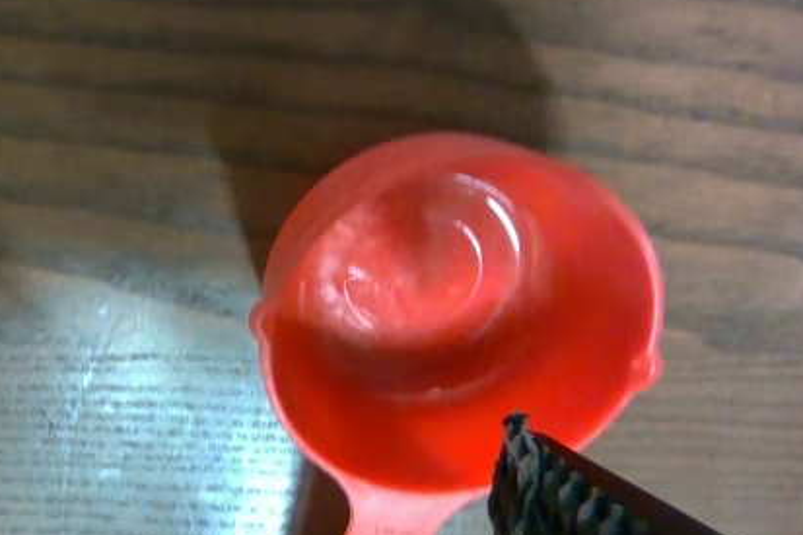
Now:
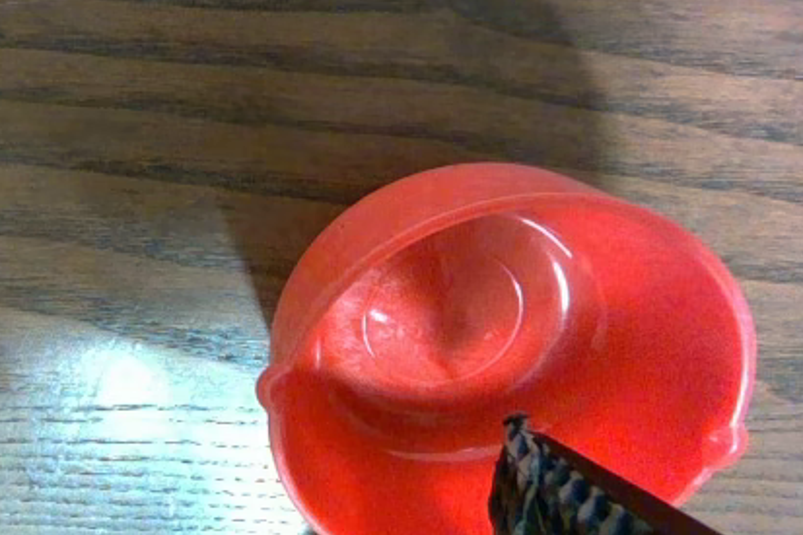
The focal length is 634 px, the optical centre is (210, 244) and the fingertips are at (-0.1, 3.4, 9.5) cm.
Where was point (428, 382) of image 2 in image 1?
[401, 329]
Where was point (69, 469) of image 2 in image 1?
[85, 413]
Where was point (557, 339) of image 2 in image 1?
[511, 292]
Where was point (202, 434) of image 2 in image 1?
[203, 381]
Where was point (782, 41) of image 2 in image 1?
[701, 35]
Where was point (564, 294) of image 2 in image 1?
[517, 252]
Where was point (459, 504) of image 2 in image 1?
[430, 435]
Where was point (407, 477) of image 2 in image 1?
[384, 413]
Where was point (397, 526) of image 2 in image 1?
[373, 450]
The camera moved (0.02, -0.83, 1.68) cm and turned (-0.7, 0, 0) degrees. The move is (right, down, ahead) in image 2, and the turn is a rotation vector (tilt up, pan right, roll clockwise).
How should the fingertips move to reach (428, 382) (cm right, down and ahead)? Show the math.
Same point in image 1: (401, 329)
Lens distortion: small
Corrected for the turn = (401, 329) rotated by (0.7, 0, 0) degrees = (401, 321)
Shift in y = 321 − 382 = -61 px
Pixels from centre = 321 − 244 = 77 px
Depth = (focal length × move down − pixels from centre × move ahead) ÷ shift = (634 × (-0.83) − 77 × 1.68) ÷ (-61) = (-526.22 − 129.36) ÷ (-61) = -655.58 ÷ (-61) = 10.7 cm
Right of the camera = (x − centre x) × depth ÷ focal length = (428 − 210) × 10.7 ÷ 634 = 3.7 cm
Down from the camera = (y − centre y) × depth ÷ focal length = (382 − 244) × 10.7 ÷ 634 = 2.3 cm
Offset = (right, down, depth) − fingertips = (3.7, 2.3, 10.7) − (-0.1, 3.4, 9.5) = (3.8, -1.1, 1.2) cm
If I closed now, would that point be between the fingertips? no
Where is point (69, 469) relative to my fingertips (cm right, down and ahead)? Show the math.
Same point in image 1: (85, 413)
Lens distortion: small
Corrected for the turn = (85, 413) rotated by (0.7, 0, 0) degrees = (85, 405)
Shift in y = 405 − 469 = -64 px
Pixels from centre = 405 − 244 = 161 px
Depth = (focal length × move down − pixels from centre × move ahead) ÷ shift = (634 × (-0.83) − 161 × 1.68) ÷ (-64) = (-526.22 − 270.48) ÷ (-64) = -796.7 ÷ (-64) = 12.4 cm
Right of the camera = (x − centre x) × depth ÷ focal length = (69 − 210) × 12.4 ÷ 634 = -2.8 cm
Down from the camera = (y − centre y) × depth ÷ focal length = (469 − 244) × 12.4 ÷ 634 = 4.4 cm
Offset = (right, down, depth) − fingertips = (-2.8, 4.4, 12.4) − (-0.1, 3.4, 9.5) = (-2.7, 1.0, 2.9) cm
If I closed now, would that point be between the fingertips? no
